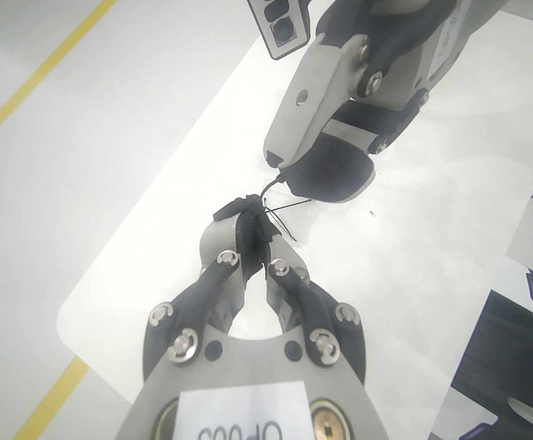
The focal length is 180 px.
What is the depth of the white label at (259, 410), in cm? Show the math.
Physical size ≈ 3.4 cm
Edge pixels: (178, 410), (309, 410)
Apparent size = 309 − 178 = 131 px
Depth = focal length × physical size / apparent size = 180 × 3.4 / 131 = 4.7 cm
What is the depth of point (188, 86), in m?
1.24
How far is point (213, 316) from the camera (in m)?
0.08
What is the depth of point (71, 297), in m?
0.35
